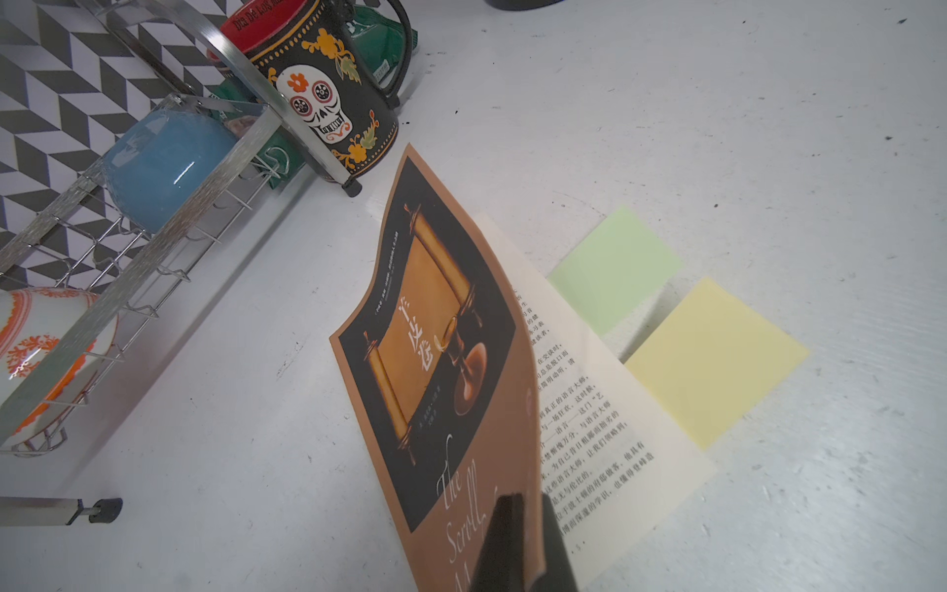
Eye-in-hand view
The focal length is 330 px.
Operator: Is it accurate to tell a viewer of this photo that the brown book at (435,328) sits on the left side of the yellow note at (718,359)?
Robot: Yes
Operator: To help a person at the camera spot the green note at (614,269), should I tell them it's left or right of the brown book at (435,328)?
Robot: Right
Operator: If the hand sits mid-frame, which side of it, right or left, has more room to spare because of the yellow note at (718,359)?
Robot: Left
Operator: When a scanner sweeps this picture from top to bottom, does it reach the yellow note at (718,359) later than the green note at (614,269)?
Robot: Yes
